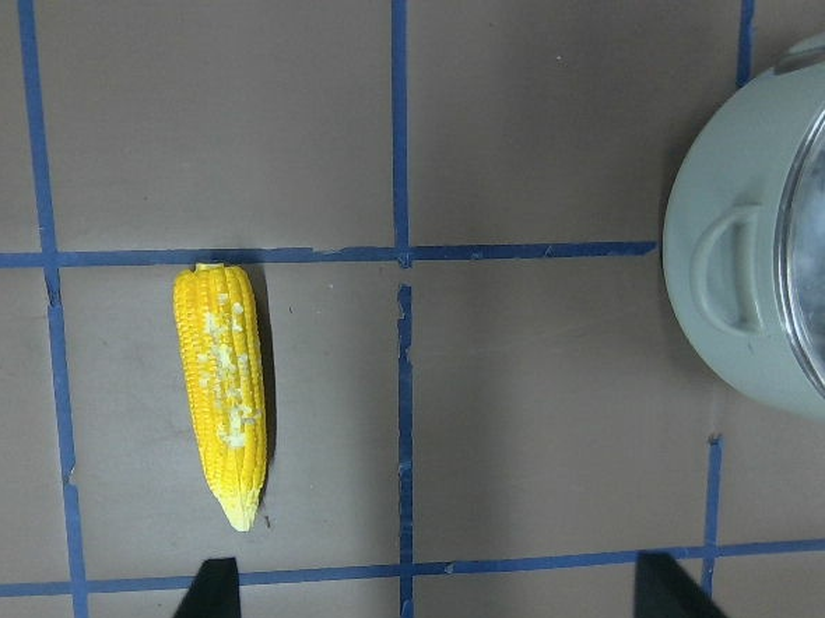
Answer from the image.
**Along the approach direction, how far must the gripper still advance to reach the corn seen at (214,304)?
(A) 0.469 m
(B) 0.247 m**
B

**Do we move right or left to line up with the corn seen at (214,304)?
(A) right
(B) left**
B

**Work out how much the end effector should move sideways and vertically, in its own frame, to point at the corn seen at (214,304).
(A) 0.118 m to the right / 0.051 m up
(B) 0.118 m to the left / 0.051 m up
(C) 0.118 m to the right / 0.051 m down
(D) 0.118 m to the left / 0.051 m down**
B

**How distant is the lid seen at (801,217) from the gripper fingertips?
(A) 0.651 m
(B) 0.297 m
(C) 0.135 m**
B

